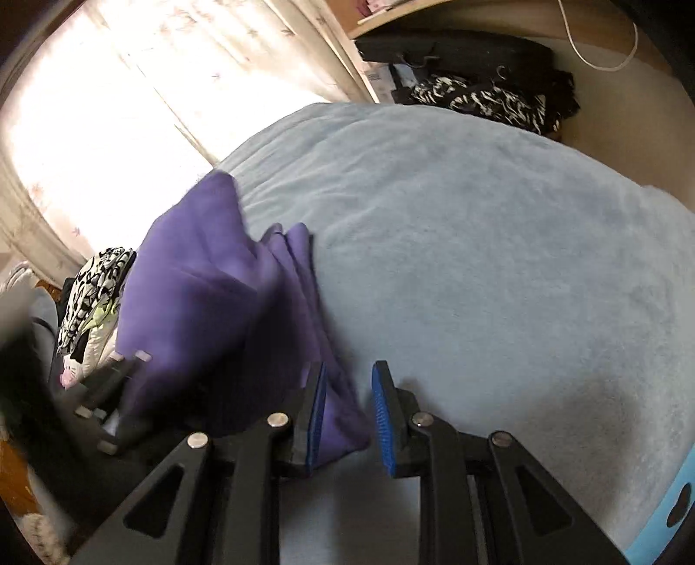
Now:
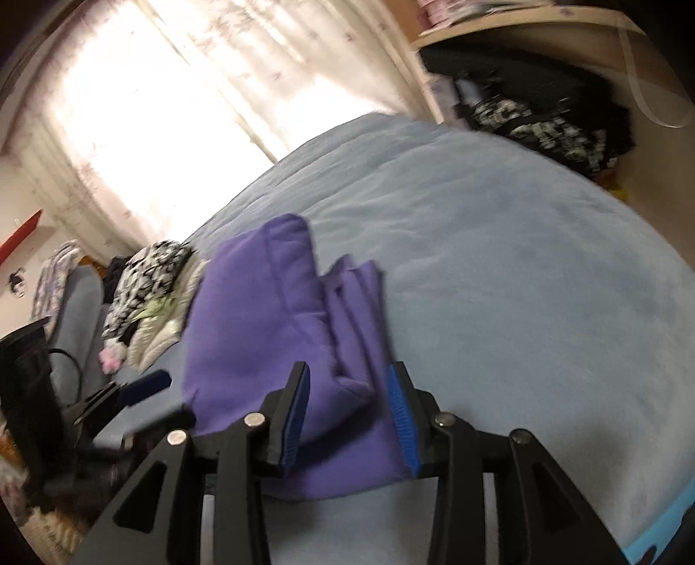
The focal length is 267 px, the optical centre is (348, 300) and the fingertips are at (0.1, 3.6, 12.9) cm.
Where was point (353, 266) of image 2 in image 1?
[283, 231]
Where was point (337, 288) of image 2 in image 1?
[266, 251]
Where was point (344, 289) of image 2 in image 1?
[273, 250]
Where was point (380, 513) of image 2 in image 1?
[337, 494]
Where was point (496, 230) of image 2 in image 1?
[432, 175]
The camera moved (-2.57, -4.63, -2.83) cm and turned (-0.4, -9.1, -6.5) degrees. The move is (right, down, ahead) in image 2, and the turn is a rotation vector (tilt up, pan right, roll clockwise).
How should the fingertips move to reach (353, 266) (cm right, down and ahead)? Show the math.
Match in image 1: (283, 231)
Lens distortion: small
With the camera's turn undone = (283, 231) rotated by (0.4, 9.1, 6.5) degrees = (335, 226)
Shift in y = 226 − 266 = -40 px
Pixels from centre = 226 − 300 = -74 px
Depth = (focal length × move down − pixels from centre × move ahead) ÷ shift = (267 × (-4.63) − (-74) × (-2.83)) ÷ (-40) = (-1236.21 − 209.42) ÷ (-40) = -1445.63 ÷ (-40) = 36.1 cm
Right of the camera = (x − centre x) × depth ÷ focal length = (353 − 348) × 36.1 ÷ 267 = 0.7 cm
Down from the camera = (y − centre y) × depth ÷ focal length = (266 − 300) × 36.1 ÷ 267 = -4.6 cm
Offset = (right, down, depth) − fingertips = (0.7, -4.6, 36.1) − (0.1, 3.6, 12.9) = (0.6, -8.2, 23.2) cm
Would the fingertips close on that exact spot? no
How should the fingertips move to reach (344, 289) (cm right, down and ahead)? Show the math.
Match in image 1: (273, 250)
Lens distortion: small
With the camera's turn undone = (273, 250) rotated by (0.4, 9.1, 6.5) degrees = (323, 244)
Shift in y = 244 − 289 = -45 px
Pixels from centre = 244 − 300 = -56 px
Depth = (focal length × move down − pixels from centre × move ahead) ÷ shift = (267 × (-4.63) − (-56) × (-2.83)) ÷ (-45) = (-1236.21 − 158.48) ÷ (-45) = -1394.69 ÷ (-45) = 31.0 cm
Right of the camera = (x − centre x) × depth ÷ focal length = (344 − 348) × 31.0 ÷ 267 = -0.5 cm
Down from the camera = (y − centre y) × depth ÷ focal length = (289 − 300) × 31.0 ÷ 267 = -1.3 cm
Offset = (right, down, depth) − fingertips = (-0.5, -1.3, 31.0) − (0.1, 3.6, 12.9) = (-0.6, -4.9, 18.1) cm
Would the fingertips close on that exact spot? no
